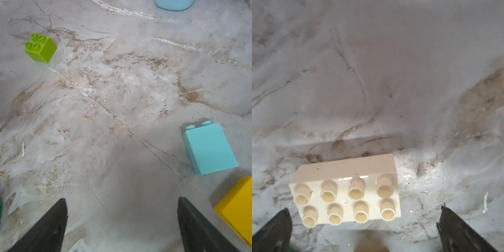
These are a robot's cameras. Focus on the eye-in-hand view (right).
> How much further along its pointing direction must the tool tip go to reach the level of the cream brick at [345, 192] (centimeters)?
0.6 cm.
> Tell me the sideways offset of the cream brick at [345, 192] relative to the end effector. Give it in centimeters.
1.2 cm left.
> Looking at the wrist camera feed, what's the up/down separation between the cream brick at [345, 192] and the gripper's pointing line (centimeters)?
1.2 cm up.
